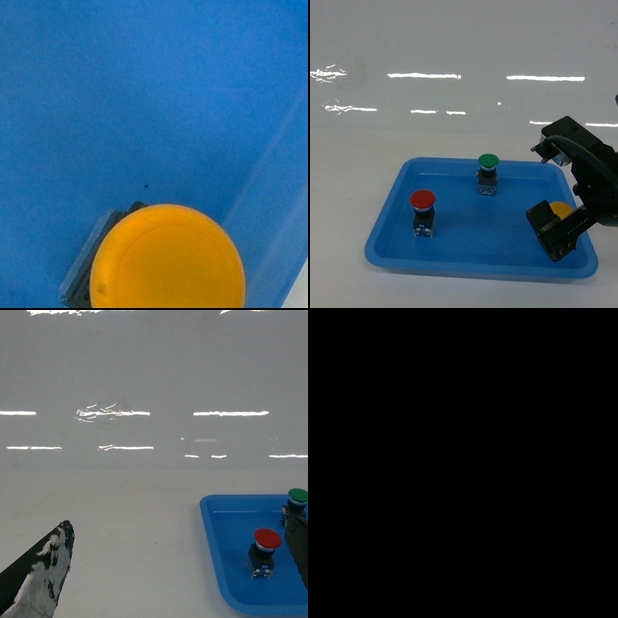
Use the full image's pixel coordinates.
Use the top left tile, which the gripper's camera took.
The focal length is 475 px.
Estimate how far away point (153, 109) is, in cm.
19.7
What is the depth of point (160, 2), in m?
0.209
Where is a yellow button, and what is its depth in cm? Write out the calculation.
Pixel: (164, 287)
Edge pixels: (90, 287), (245, 287)
Apparent size = 245 - 90 = 155 px
Real size ~ 3.7 cm
Distance from the camera = focal length * real size / apparent size = 475 * 3.7 / 155 = 11.3 cm
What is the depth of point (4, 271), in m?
0.171
